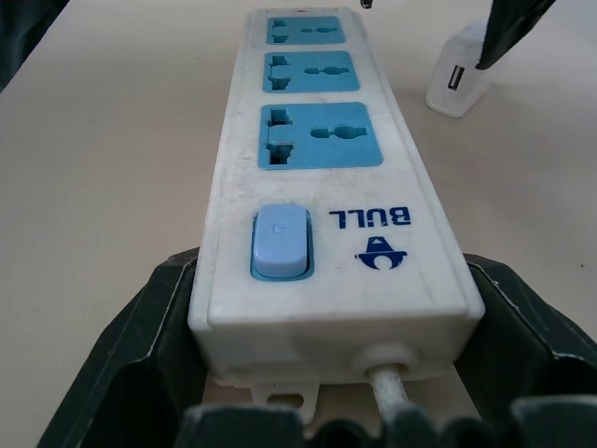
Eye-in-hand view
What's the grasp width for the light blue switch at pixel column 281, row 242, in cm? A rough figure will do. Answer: about 1 centimetre
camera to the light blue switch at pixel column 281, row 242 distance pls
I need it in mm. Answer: about 70 millimetres
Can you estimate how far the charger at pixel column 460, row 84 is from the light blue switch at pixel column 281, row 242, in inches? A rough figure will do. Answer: about 6 inches
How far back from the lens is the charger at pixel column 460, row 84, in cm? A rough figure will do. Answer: about 17 centimetres
